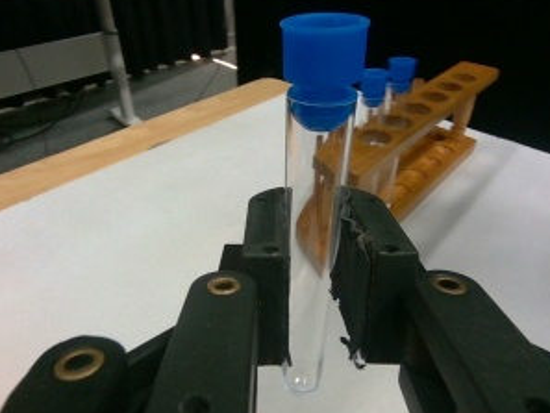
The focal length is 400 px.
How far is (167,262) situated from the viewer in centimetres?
28.6

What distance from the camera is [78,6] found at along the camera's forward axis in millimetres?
1835

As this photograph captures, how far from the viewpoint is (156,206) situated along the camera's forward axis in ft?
1.102

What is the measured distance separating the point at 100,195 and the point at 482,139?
392 millimetres

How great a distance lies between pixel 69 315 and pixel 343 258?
0.725 feet

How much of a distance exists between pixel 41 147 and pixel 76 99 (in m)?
0.473

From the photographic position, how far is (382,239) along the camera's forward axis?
79mm

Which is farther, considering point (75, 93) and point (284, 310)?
point (75, 93)

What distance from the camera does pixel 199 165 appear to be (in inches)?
15.25

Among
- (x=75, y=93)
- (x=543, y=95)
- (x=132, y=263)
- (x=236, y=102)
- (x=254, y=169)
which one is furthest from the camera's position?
(x=75, y=93)

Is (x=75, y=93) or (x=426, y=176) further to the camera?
(x=75, y=93)

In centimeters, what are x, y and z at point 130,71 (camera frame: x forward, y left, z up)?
(217.3, 78.2, 73.1)

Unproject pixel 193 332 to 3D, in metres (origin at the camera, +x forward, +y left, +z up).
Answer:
(0.061, 0.012, -0.019)

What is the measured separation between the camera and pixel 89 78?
6.744ft

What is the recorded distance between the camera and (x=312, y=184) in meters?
0.075

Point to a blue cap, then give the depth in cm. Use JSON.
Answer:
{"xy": [323, 106], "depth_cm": 6.6}

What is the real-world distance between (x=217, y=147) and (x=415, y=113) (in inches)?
7.91

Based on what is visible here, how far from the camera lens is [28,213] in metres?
0.326
